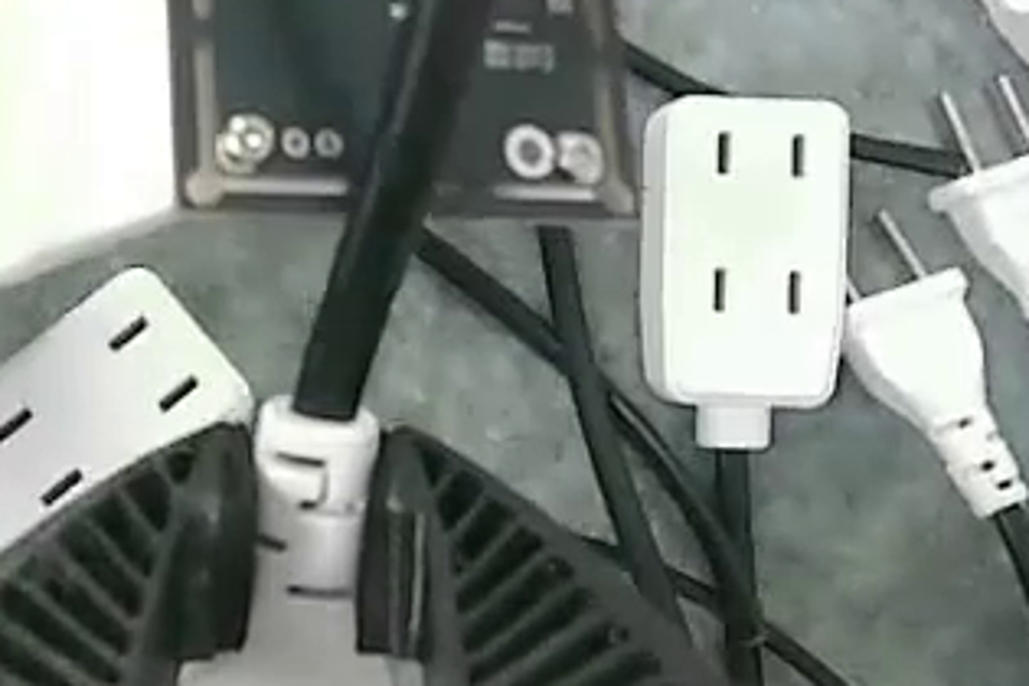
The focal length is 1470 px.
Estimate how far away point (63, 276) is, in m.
0.24
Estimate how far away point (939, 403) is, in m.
0.24
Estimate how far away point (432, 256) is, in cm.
24.8
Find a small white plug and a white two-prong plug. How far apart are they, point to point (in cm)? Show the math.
Small white plug: at (913, 344), depth: about 24.0 cm
White two-prong plug: at (1014, 207), depth: about 24.8 cm
Gap in the image plane: about 3.0 cm
Depth gap = 24.8 - 24.0 = 0.8 cm
Straight-line distance = sqrt(gap in the image plane^2 + depth gap^2) = sqrt(3.0^2 + 0.8^2) = 3.1 cm
